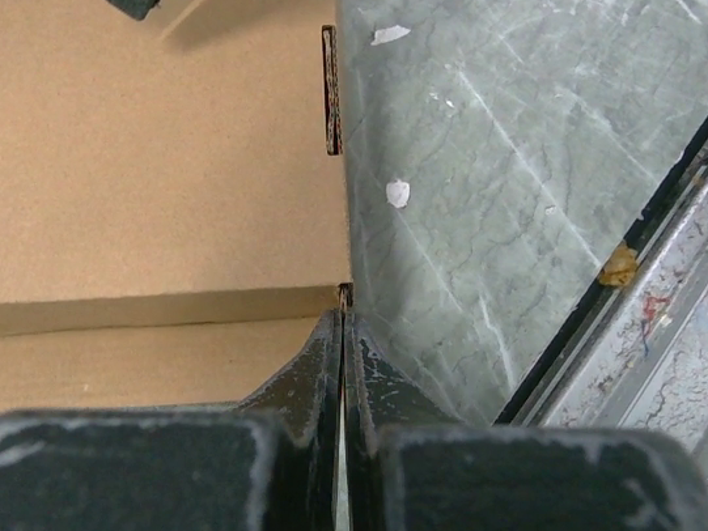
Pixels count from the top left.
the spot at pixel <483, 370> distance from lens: 16.6 cm
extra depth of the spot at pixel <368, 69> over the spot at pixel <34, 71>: 3.8 cm
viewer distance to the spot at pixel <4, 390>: 15.8 cm
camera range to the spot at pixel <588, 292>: 17.5 cm
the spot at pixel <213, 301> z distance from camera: 14.7 cm
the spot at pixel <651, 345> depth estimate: 16.8 cm
